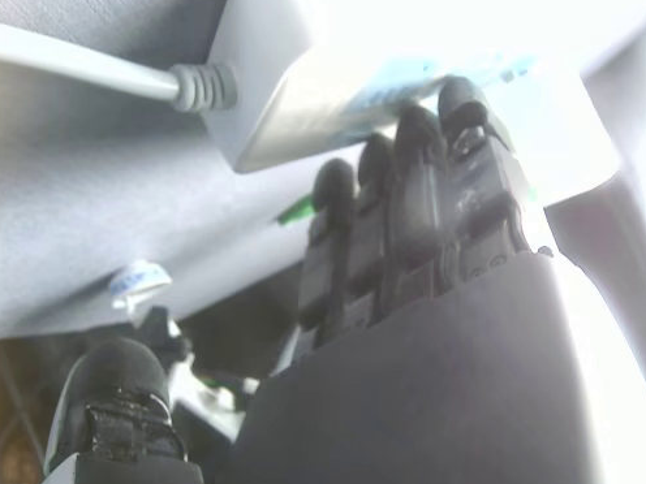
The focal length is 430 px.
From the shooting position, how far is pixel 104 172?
0.181 m

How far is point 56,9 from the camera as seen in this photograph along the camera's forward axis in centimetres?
10.2

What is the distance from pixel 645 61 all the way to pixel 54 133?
0.522 metres

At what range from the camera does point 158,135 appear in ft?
0.572

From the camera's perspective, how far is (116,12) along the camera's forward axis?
4.36 inches

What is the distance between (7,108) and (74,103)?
17mm

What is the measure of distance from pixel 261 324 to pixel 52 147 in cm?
60.7

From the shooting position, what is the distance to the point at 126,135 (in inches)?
6.46

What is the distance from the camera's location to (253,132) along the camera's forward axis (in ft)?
0.432

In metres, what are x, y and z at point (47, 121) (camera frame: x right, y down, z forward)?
(-0.083, -0.037, 0.136)

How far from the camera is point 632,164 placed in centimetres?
48.5

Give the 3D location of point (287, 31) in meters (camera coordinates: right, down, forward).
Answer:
(-0.009, -0.053, 0.110)

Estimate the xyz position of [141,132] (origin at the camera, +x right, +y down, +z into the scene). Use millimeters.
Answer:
(-68, -41, 166)

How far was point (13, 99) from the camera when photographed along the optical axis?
0.121 meters

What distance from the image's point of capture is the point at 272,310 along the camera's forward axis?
28.90 inches
